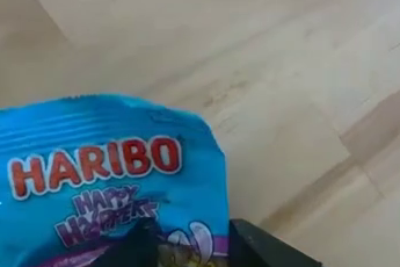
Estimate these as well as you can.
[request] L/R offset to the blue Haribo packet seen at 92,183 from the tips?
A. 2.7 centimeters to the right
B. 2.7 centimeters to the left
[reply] B.
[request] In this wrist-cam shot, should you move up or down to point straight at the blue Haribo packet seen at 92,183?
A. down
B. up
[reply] B.
